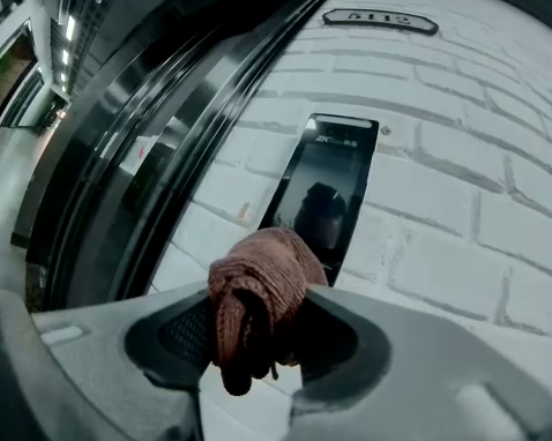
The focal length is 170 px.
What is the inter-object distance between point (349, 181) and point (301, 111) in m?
0.130

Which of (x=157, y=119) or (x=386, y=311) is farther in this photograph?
(x=157, y=119)

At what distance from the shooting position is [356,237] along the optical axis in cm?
15.1

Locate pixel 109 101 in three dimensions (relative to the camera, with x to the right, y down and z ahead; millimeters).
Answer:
(-1639, -1125, 1017)

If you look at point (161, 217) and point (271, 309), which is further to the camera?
point (161, 217)

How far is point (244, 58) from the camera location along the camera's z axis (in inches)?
8.29

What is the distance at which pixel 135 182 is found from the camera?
201 mm

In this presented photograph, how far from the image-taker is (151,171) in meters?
0.195

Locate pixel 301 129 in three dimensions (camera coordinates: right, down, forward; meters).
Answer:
(0.033, -0.109, 0.193)

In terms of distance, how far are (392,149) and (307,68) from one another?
0.196 m

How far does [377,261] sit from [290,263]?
9.4cm

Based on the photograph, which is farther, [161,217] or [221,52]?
[221,52]

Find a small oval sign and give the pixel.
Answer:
(383, 21)

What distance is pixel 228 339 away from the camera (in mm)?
79

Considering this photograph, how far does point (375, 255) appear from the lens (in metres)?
0.142

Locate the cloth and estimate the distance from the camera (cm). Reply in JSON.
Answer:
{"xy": [258, 297], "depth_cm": 7.7}

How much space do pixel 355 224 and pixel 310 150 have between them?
0.257ft

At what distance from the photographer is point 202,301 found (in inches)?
3.12

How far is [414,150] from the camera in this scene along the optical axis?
15.0 centimetres
